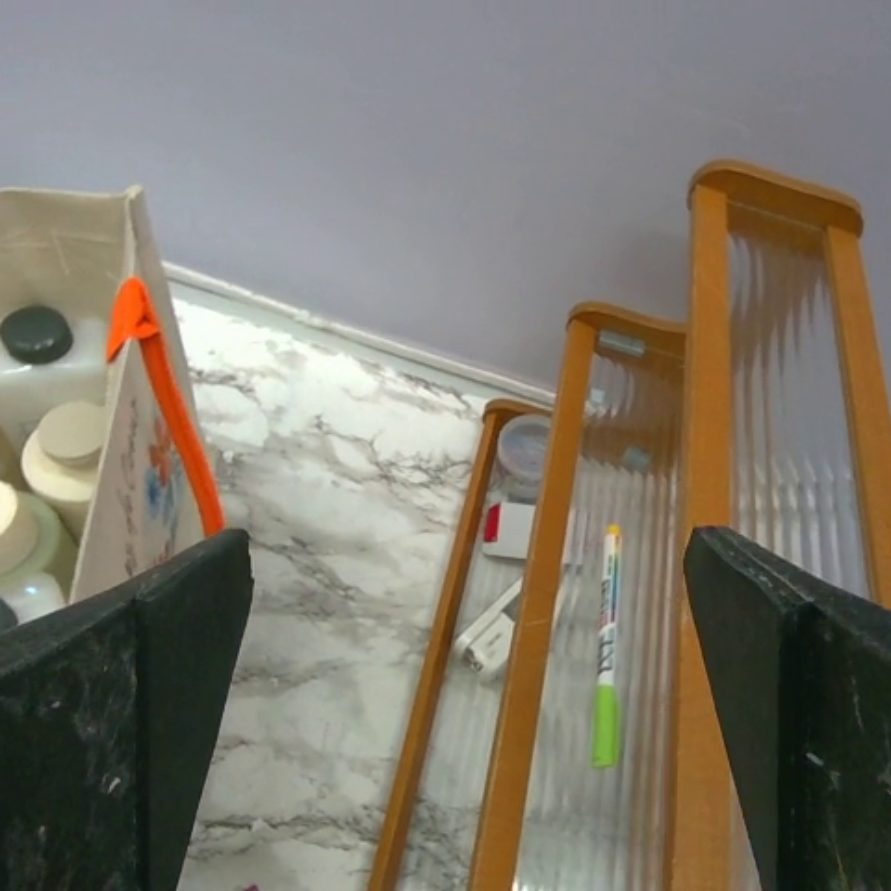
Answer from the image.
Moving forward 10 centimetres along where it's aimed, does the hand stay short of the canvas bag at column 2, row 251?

yes

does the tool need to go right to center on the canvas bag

no

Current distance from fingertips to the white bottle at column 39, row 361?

about 39.1 centimetres

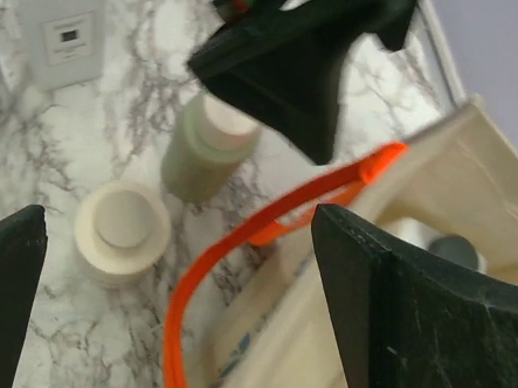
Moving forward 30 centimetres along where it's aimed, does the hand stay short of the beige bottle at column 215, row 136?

no

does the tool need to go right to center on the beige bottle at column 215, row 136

yes

